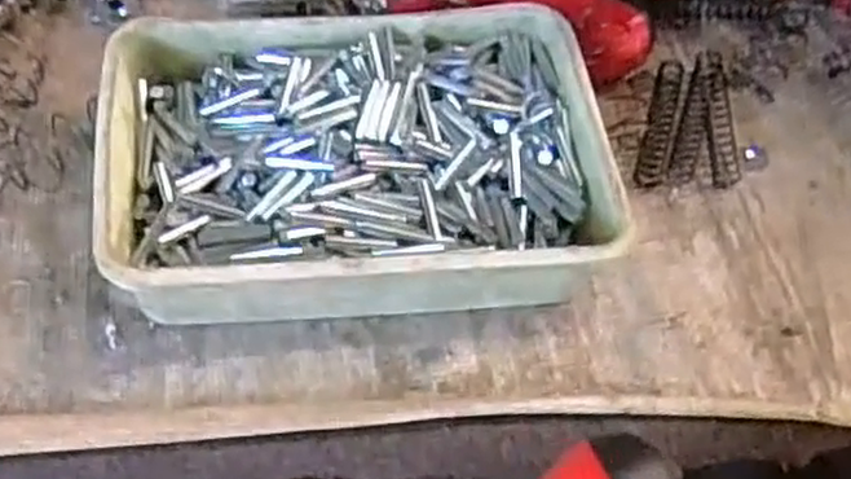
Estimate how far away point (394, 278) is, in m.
0.356
